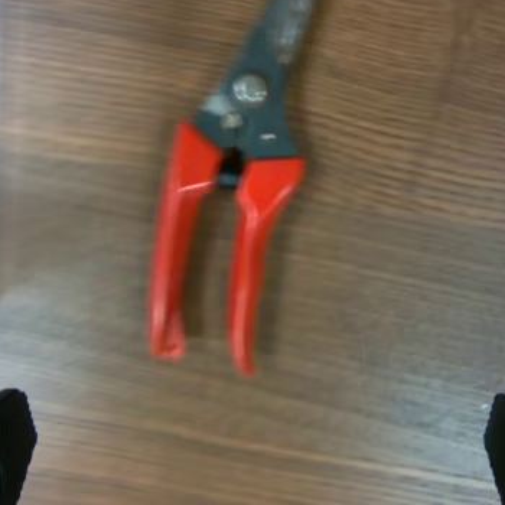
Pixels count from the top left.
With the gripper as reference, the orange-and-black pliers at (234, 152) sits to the left.
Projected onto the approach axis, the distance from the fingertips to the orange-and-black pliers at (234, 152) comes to 11 centimeters.
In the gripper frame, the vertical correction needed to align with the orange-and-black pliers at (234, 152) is 3 centimeters up.
